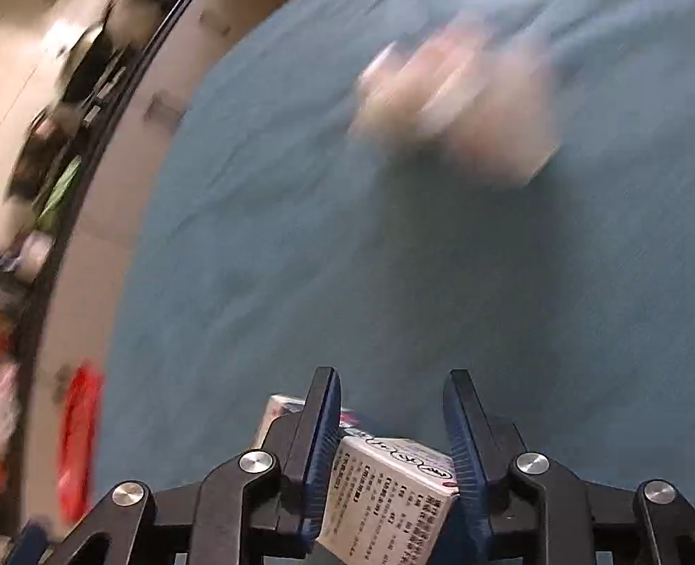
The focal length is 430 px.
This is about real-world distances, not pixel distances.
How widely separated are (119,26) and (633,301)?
6.079 ft

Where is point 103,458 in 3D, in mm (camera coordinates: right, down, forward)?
(-246, 175, 352)

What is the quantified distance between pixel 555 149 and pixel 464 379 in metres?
0.099

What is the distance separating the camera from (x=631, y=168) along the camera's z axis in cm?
12.2

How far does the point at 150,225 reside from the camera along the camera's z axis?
0.449 meters

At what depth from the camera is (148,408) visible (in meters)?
0.307

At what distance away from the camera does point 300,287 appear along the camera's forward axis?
22.2 cm

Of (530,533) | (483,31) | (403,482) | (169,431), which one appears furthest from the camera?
(169,431)

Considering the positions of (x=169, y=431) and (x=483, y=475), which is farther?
(x=169, y=431)

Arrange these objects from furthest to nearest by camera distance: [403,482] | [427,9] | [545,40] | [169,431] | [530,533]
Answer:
[169,431] → [427,9] → [545,40] → [403,482] → [530,533]

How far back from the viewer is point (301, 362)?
8.00 inches

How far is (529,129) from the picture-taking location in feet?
0.424

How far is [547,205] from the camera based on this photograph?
142mm

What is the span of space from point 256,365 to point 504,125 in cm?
17.1

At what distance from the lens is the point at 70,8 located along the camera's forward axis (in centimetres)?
126.8

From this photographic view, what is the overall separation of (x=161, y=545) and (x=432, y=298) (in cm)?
12.9

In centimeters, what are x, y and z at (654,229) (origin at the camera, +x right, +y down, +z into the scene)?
(9.8, -1.6, 11.1)

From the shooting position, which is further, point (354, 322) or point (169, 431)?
point (169, 431)

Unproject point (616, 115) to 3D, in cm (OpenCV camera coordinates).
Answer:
(10.1, -6.4, 13.0)

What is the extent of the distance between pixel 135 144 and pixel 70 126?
36.5 centimetres

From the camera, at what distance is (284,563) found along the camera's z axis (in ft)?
0.552

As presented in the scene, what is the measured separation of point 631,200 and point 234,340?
217 mm

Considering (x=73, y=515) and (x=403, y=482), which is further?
(x=73, y=515)
